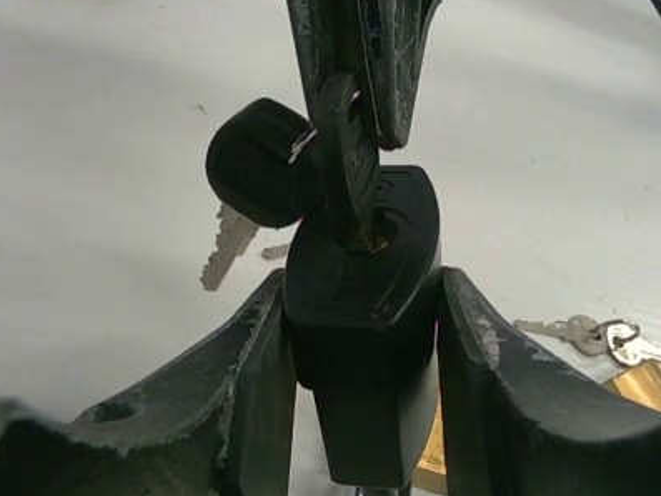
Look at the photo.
- Order pixel (636,421) and pixel (438,325) by distance to the camera: which is closest?
- Pixel (636,421).
- Tell me the distance between pixel (438,325) and pixel (268,198). No need to be exact.
- Approx. 5 centimetres.
- Please determine how far apart pixel (115,100) and pixel (370,420) are. No need to be exact.
- Approx. 20 centimetres.
- the depth at pixel (268,198)? No need to be exact.
- Approx. 14 centimetres.
- Note to self: check how much farther pixel (139,338) is from the camera than pixel (370,420). No need to be exact.
- Approx. 9 centimetres.
- If I'm looking through this camera, how far away is pixel (115,100)? No need to be exact.
- Approx. 27 centimetres.
- what depth is pixel (218,19) at
No need to be exact.
- Approx. 32 centimetres.
